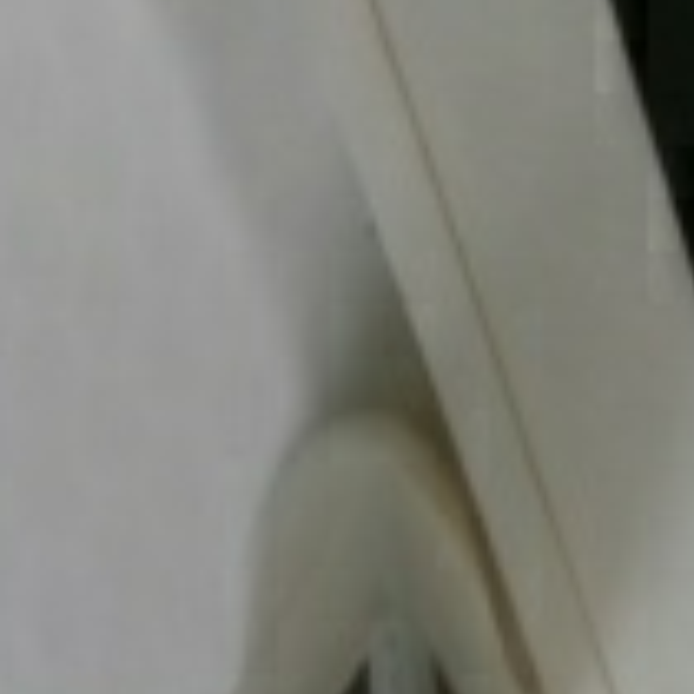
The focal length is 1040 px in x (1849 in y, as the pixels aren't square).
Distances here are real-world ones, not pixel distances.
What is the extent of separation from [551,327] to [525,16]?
0.77 inches

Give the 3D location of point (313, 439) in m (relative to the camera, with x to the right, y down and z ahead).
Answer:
(-0.005, 0.007, 0.144)

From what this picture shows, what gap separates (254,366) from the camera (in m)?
0.143

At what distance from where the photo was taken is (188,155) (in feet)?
0.458

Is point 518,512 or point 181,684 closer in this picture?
point 518,512

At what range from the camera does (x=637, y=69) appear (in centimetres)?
14.2

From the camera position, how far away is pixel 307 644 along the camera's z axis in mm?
100

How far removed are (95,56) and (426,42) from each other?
48 mm

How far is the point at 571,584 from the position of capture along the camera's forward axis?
12.3 centimetres

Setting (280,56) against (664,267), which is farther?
(280,56)

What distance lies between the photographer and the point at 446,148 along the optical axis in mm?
115

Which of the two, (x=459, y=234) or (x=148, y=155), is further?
(x=148, y=155)

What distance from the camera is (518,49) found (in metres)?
0.114

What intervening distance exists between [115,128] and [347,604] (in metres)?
0.056

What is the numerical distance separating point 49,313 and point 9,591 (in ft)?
0.077

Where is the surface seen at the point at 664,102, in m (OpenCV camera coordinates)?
(0.043, -0.019, 0.143)

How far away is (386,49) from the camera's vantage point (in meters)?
0.113

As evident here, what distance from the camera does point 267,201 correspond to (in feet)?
0.462

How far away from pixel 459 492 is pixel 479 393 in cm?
1.9

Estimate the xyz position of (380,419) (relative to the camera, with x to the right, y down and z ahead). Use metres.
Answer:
(0.005, 0.006, 0.143)

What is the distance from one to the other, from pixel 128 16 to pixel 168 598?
0.045 m
